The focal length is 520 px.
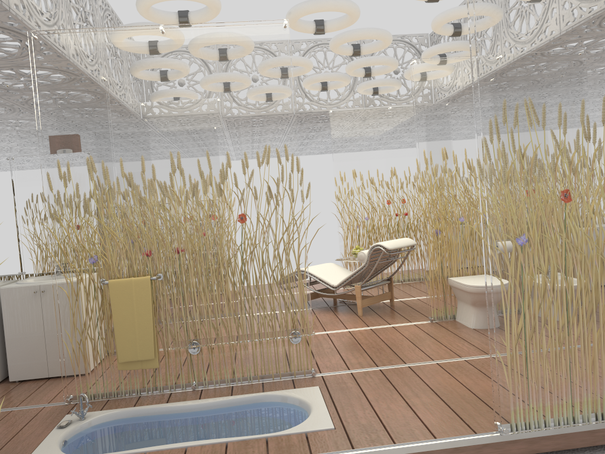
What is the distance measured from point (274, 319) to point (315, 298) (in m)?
2.79

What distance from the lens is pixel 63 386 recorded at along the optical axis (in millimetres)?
3689

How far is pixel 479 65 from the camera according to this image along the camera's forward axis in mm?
2621

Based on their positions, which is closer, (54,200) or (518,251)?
(518,251)

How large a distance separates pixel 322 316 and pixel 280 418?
8.79 feet

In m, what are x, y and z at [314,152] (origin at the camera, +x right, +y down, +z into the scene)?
(0.36, -2.22, 15.65)

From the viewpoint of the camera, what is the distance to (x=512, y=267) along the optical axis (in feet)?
8.78

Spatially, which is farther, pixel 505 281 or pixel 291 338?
pixel 291 338

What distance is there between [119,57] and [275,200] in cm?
147

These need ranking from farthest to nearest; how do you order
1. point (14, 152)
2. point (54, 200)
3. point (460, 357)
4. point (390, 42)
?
point (390, 42), point (14, 152), point (460, 357), point (54, 200)

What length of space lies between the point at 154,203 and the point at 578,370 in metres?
2.82

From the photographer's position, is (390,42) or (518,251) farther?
(390,42)

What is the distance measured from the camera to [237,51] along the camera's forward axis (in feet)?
12.2

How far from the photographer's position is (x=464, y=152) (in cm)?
521

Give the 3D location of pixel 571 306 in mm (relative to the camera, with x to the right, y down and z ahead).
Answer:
(1390, 411, 2713)

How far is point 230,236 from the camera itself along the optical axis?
12.4 ft

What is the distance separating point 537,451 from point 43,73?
12.6 feet

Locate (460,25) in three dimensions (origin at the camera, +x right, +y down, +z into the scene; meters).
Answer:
(1.72, -2.20, 5.70)

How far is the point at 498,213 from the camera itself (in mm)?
2657

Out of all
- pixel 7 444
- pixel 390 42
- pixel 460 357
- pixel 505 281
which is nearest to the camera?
pixel 505 281

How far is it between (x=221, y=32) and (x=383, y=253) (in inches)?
122

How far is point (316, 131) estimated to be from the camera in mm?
11141

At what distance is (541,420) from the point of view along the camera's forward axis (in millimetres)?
2718
